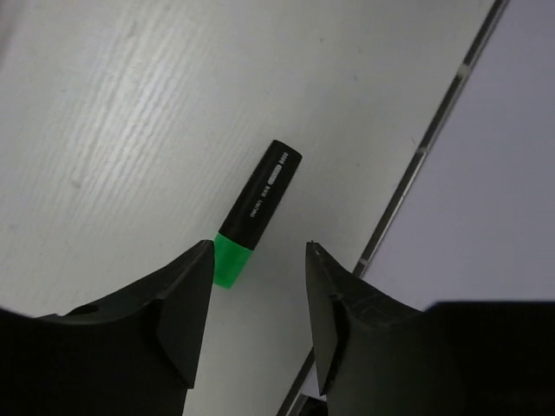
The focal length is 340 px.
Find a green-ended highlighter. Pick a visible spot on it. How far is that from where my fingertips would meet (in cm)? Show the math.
Where the fingertips would meet: at (258, 249), depth ≈ 14.9 cm
Green-ended highlighter: at (238, 237), depth ≈ 22.6 cm
Ahead = object depth - fingertip depth = 22.6 - 14.9 = 7.7 cm
Right of the fingertips ≈ -1.6 cm
Down from the fingertips ≈ 0.1 cm
Distance = √(ahead² + right² + down²) = √(7.7² + (-1.6)² + 0.1²) = 7.9 cm
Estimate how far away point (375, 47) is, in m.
0.236
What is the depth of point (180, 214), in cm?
23.2
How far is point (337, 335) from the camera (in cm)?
7.5
